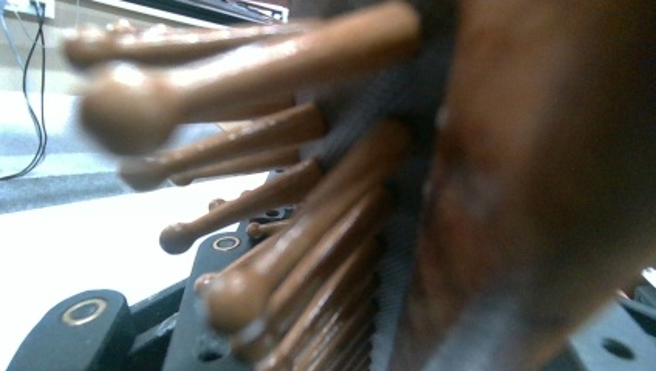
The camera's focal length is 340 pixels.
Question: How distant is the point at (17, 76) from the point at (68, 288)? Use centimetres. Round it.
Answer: It's about 122 cm.

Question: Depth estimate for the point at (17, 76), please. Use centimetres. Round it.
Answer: It's roughly 110 cm from the lens.

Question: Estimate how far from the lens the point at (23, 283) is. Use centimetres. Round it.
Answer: Estimated at 28 cm.

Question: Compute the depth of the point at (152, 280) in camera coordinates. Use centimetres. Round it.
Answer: Estimated at 32 cm.

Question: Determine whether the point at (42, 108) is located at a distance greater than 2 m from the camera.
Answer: no

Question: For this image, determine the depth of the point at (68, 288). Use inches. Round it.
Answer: Approximately 11 in.

